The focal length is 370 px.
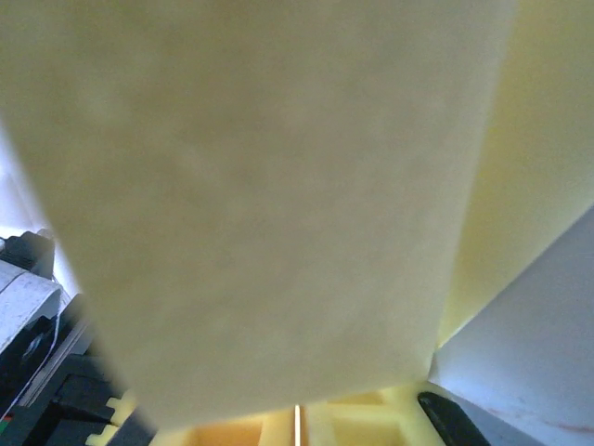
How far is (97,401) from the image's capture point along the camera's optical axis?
0.426ft

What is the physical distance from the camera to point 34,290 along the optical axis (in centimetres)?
9.4

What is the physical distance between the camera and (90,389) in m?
0.13

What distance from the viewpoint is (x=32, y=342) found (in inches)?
3.95

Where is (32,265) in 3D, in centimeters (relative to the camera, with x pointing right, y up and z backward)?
(-7.3, -1.2, -10.0)

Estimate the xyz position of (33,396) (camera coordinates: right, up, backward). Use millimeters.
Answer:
(-95, -63, -131)

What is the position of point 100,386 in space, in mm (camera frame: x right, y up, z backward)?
(-72, -61, -134)

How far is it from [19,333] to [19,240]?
0.093 ft

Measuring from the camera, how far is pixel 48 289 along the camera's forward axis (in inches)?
3.82

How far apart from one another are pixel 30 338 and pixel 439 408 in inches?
4.03

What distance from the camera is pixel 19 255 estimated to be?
10.0 cm

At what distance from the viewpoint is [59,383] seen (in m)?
0.13

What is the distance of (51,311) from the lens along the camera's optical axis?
10.4 centimetres

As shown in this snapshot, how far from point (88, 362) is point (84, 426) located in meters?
0.02

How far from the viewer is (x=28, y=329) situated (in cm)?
9.3
